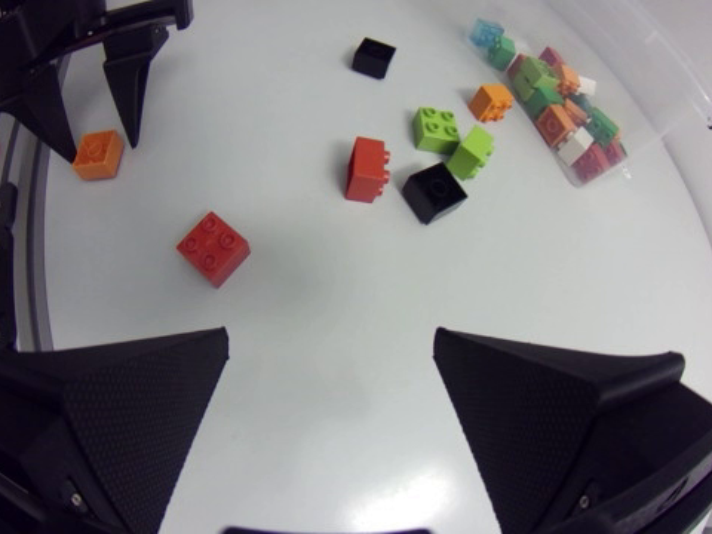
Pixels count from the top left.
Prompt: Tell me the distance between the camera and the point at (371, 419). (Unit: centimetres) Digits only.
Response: 18.7

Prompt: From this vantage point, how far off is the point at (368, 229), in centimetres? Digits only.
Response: 22.5

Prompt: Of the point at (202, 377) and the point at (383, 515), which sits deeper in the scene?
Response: point at (383, 515)

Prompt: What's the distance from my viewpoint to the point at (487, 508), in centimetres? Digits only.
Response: 17.9

